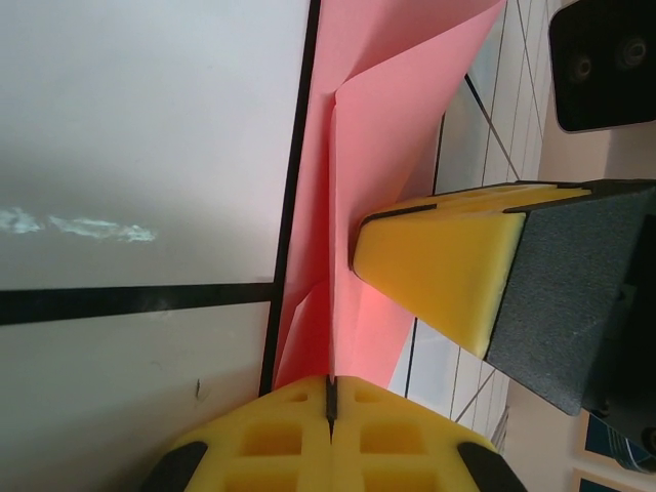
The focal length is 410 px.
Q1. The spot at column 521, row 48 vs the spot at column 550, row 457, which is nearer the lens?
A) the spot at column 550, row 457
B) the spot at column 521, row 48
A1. B

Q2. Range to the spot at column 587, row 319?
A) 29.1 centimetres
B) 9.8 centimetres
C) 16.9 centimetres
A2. B

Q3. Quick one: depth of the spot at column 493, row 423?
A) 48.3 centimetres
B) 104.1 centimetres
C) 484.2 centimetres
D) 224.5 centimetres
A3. A

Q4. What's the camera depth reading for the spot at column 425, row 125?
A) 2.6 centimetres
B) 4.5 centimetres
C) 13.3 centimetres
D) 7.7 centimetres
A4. C

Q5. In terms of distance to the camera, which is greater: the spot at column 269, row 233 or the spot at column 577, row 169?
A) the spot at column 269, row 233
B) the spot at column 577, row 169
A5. B

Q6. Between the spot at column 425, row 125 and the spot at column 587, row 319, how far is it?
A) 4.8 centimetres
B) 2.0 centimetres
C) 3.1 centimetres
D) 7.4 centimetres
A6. D

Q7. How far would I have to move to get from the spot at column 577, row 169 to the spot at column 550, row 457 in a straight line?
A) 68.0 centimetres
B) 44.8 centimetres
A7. B

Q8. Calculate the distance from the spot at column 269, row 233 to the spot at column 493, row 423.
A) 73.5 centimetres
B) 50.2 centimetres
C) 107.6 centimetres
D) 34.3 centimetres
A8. B

